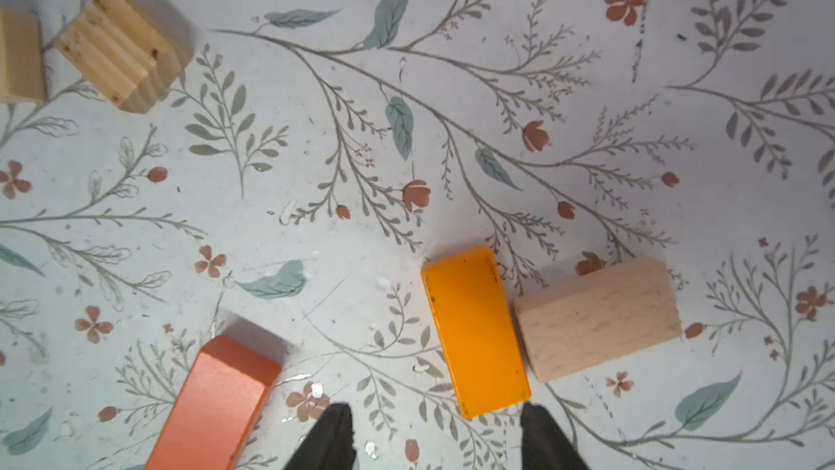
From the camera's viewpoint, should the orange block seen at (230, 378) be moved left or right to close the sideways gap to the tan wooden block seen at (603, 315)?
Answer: Right.
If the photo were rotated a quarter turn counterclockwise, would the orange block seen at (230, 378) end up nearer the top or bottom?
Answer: Bottom.
